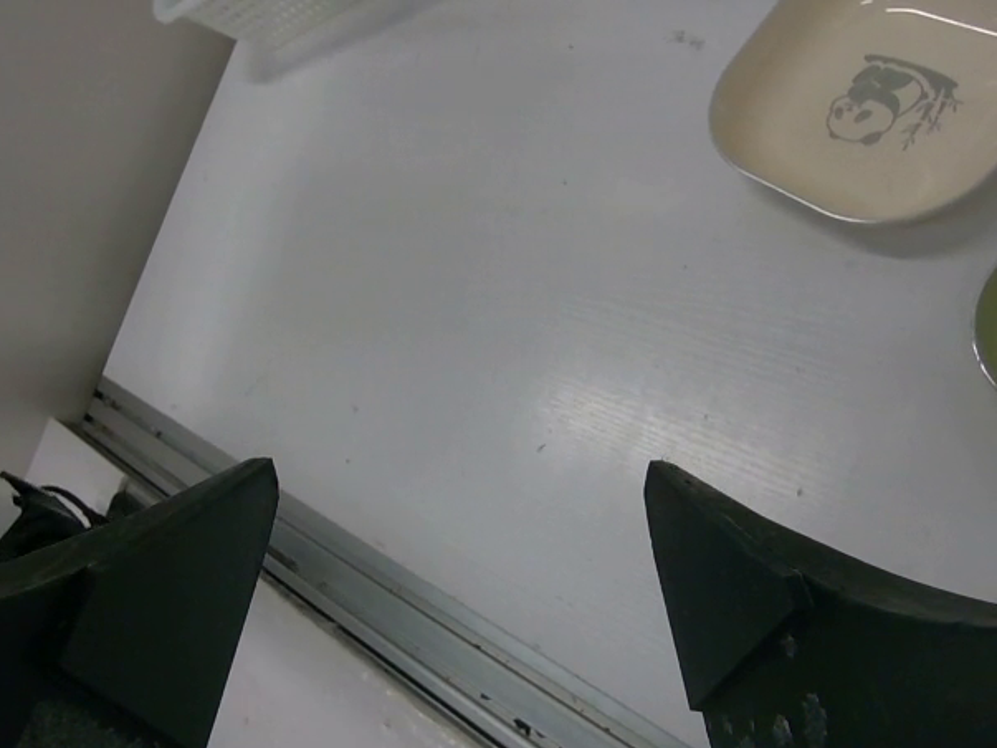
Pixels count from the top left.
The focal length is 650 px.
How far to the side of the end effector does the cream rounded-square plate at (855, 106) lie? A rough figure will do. Right by 20 centimeters
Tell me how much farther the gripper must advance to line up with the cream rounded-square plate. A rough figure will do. 26 centimeters
